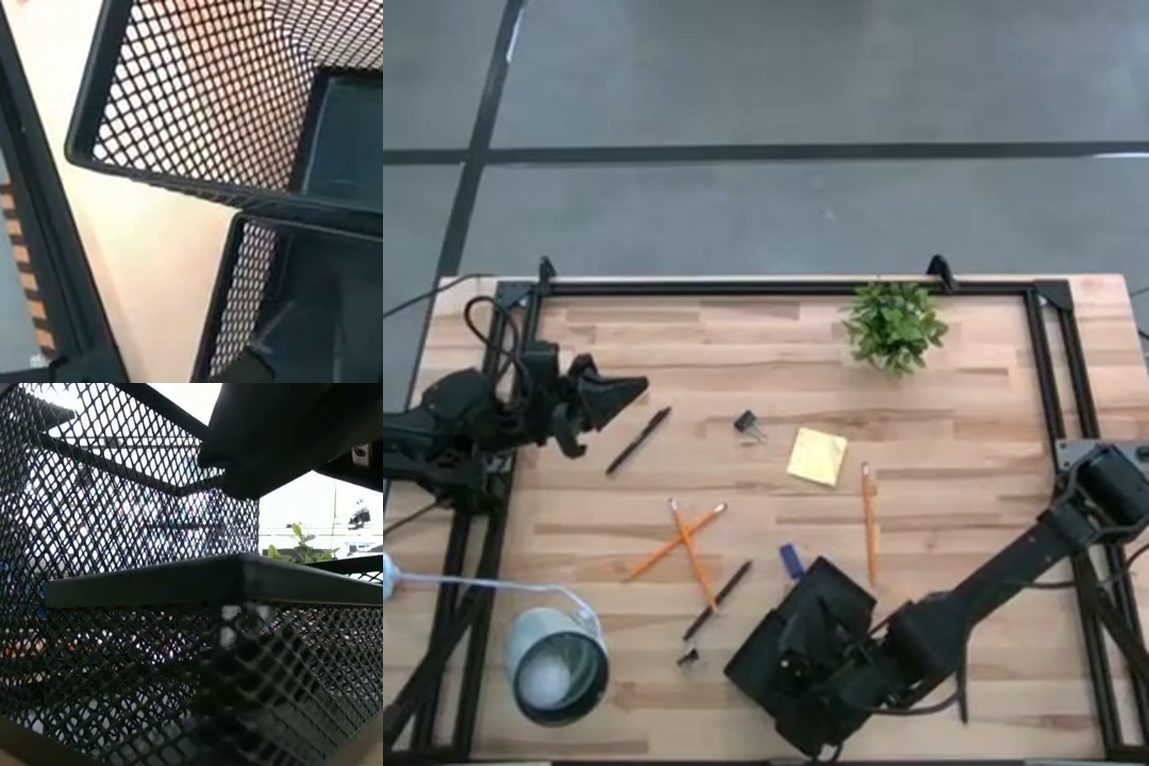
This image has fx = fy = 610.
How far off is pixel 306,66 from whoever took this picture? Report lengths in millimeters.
186 mm
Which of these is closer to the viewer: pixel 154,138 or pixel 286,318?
pixel 286,318
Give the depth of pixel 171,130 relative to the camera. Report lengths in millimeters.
135 mm
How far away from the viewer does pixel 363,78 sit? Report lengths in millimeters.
187 mm
